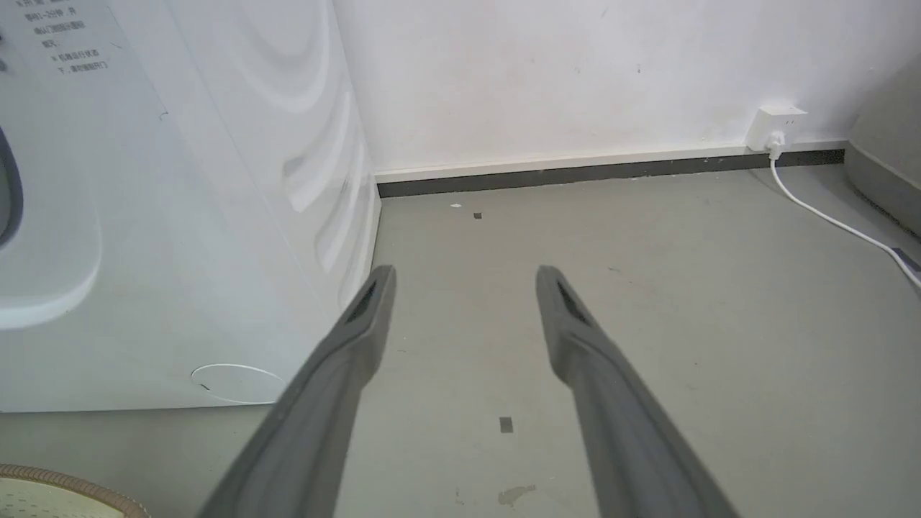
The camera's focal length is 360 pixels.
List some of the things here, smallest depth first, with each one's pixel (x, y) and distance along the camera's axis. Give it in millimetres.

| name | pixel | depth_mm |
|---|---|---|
| white washing machine | [190, 202] | 245 |
| white wall socket | [768, 119] | 754 |
| white power cord | [776, 144] | 764 |

